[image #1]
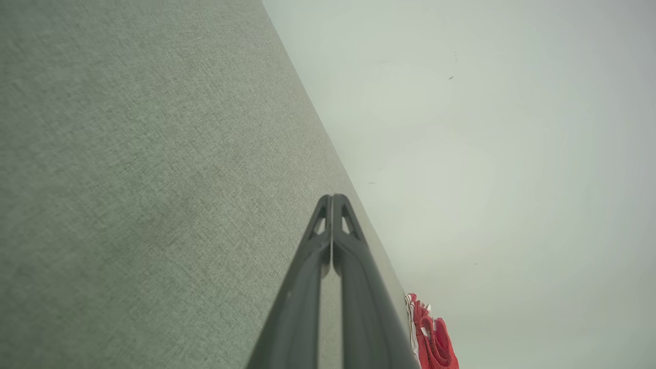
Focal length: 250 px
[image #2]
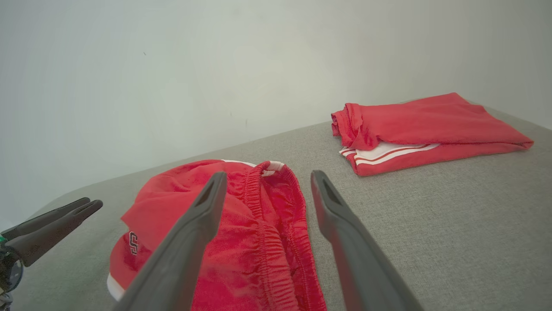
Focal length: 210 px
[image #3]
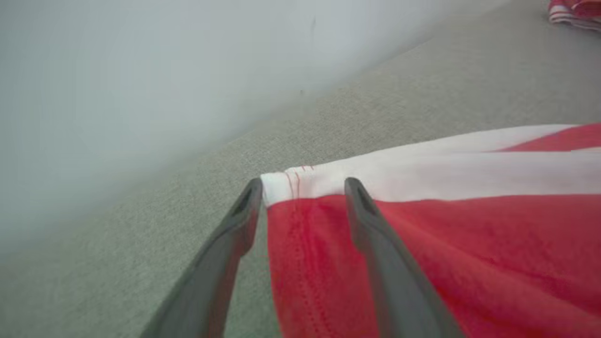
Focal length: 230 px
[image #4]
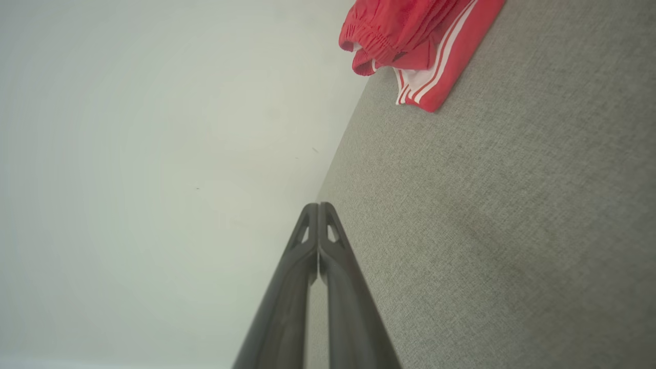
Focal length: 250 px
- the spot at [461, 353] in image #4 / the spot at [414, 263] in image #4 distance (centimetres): 6.7
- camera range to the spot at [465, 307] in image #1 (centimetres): 87.6
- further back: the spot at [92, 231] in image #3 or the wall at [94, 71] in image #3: wall at [94, 71] in image #3
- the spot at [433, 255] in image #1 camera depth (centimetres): 76.5
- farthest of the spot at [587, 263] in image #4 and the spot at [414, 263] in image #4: spot at [414, 263] in image #4
